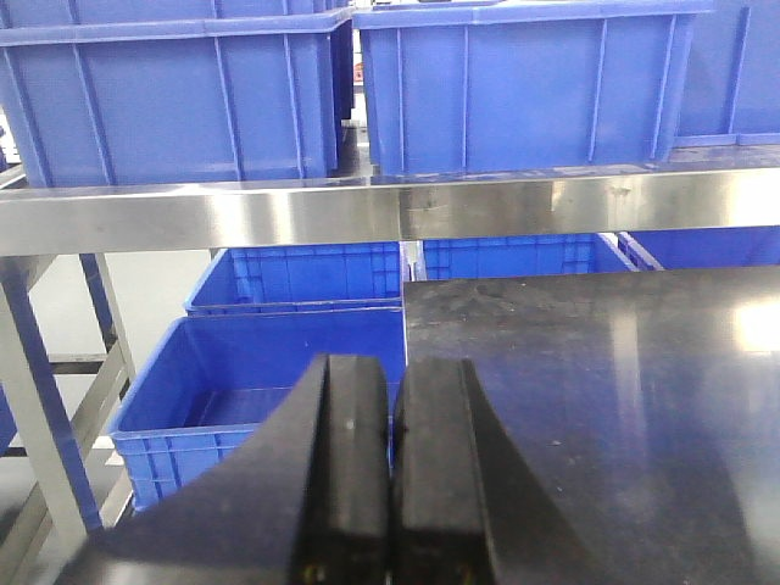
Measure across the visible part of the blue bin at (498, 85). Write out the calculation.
Actual span ≈ 32.6 cm
Endpoints: (366, 90), (682, 79)
Span in the image = √((682 − 366)² + (90 − 79)²) = 316 px
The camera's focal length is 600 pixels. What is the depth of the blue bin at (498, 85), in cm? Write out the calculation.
Depth = focal length × actual span ÷ span in the image = 600 × 32.6 ÷ 316 = 61.9 cm
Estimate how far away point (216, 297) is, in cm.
128.7
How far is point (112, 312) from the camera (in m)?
1.416
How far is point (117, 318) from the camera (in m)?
1.436
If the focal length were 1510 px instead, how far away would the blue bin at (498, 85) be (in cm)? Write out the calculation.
Depth = focal length × actual span ÷ span in the image = 1510 × 32.6 ÷ 316 = 155.8 cm
